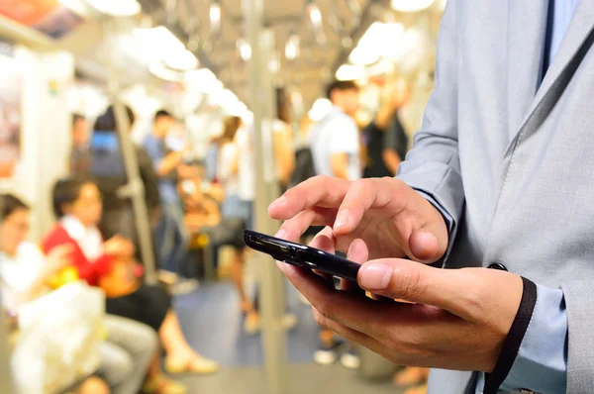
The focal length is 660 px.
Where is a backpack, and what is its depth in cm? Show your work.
Location: (302, 166)
Edges: (296, 185), (308, 147)
Apparent span = sqrt((308 - 296)^2 + (185 - 147)^2) = 40 px
Actual span ≈ 21.8 cm
Depth = focal length * actual span / apparent span = 660 * 21.8 / 40 = 359.7 cm
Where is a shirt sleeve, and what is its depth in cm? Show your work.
Location: (345, 137)
Edges: (345, 118), (345, 152)
Apparent span = 152 - 118 = 34 px
Actual span ≈ 17.9 cm
Depth = focal length * actual span / apparent span = 660 * 17.9 / 34 = 347.5 cm
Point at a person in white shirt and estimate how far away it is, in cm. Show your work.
Location: (337, 164)
Edges: (331, 362), (339, 81)
Apparent span = sqrt((339 - 331)^2 + (362 - 81)^2) = 281 px
Actual span ≈ 147.2 cm
Depth = focal length * actual span / apparent span = 660 * 147.2 / 281 = 345.7 cm
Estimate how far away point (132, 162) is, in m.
3.554
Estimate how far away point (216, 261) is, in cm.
400.2
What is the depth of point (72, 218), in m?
3.238
